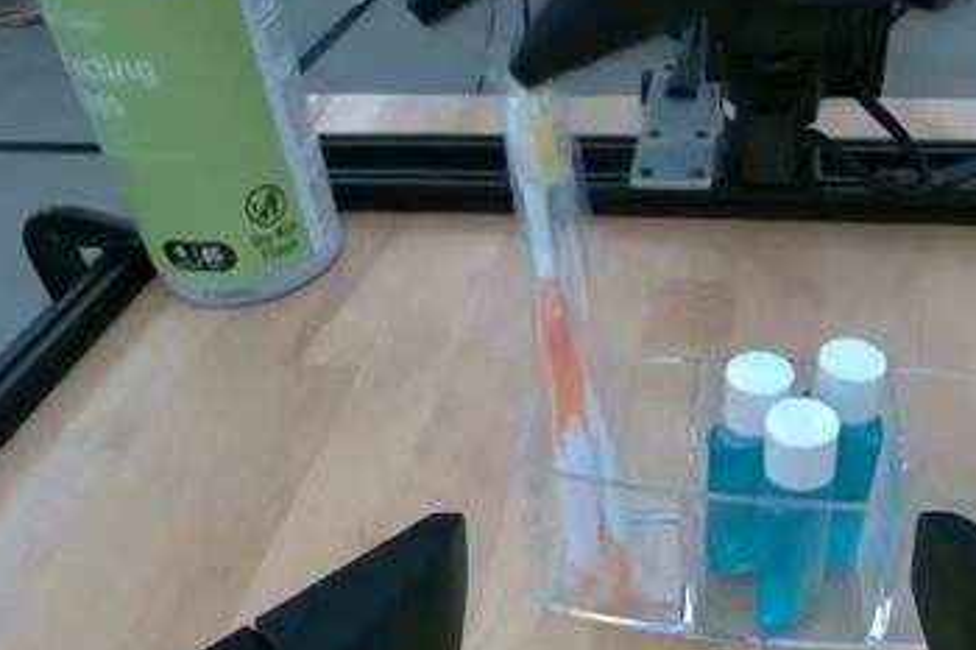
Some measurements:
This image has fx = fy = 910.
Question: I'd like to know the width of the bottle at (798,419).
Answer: Looks like 2.2 centimeters.

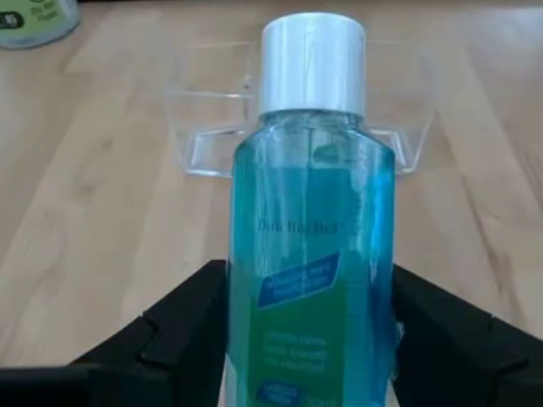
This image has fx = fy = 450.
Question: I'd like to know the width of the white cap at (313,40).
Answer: Looks like 2.0 centimeters.

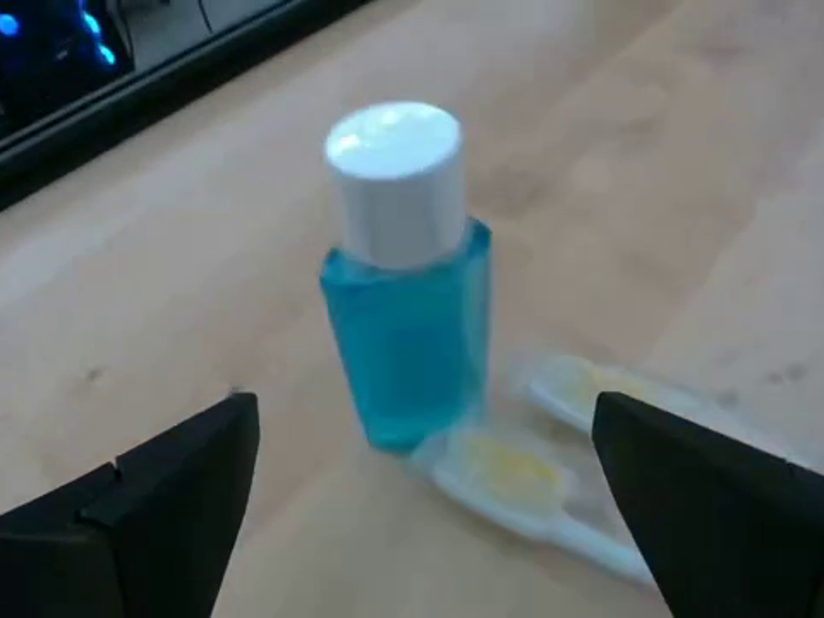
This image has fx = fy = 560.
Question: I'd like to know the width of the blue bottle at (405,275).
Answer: Looks like 3.2 centimeters.

